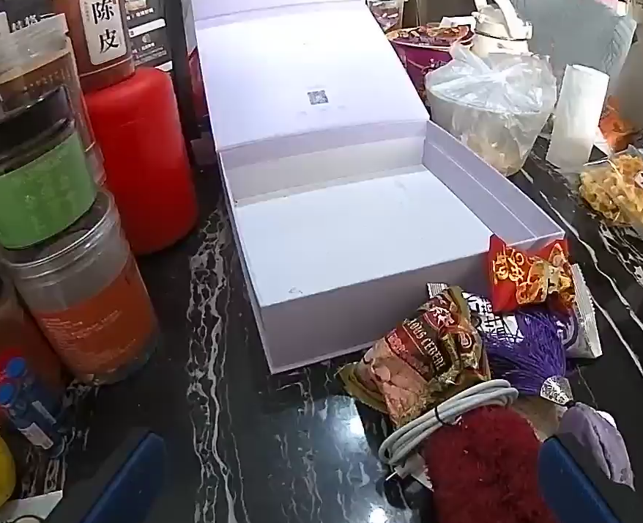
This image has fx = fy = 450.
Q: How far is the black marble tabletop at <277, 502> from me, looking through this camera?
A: 21.4 centimeters
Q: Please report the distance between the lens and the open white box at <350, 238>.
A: 38.4 centimeters
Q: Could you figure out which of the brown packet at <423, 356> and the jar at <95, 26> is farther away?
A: the jar
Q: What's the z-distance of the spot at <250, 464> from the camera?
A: 23.3 centimeters
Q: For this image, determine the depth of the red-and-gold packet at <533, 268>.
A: 25.0 centimeters
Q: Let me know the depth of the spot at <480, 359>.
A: 20.9 centimeters
